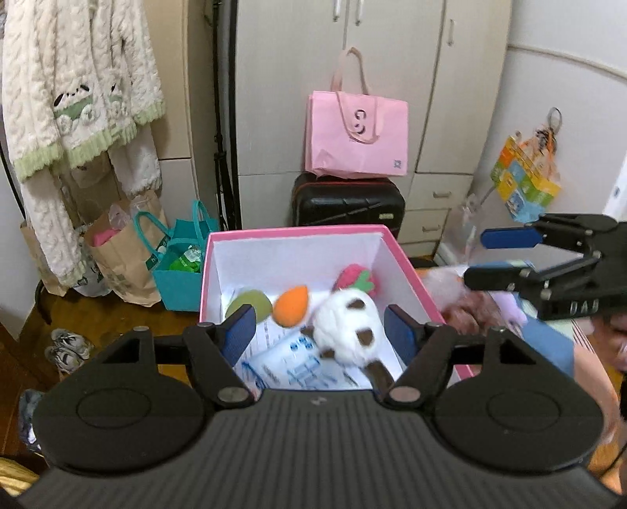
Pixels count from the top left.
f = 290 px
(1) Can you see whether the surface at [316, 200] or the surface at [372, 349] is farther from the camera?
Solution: The surface at [316, 200].
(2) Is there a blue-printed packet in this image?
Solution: Yes.
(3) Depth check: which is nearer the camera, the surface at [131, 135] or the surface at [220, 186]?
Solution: The surface at [131, 135].
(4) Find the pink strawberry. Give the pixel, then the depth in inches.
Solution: [357, 276], 13.8in
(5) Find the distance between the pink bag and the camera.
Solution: 33.7in.
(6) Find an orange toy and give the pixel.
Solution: [291, 305]
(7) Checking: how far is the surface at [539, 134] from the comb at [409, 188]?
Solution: I can't answer that: there isn't a comb in the photo.
